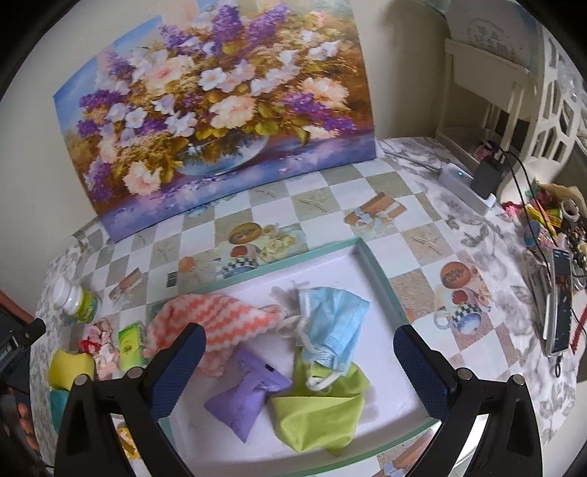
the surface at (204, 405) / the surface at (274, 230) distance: 25.1 cm.
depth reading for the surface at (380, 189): 34.3 cm.
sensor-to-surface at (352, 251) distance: 28.2 cm.
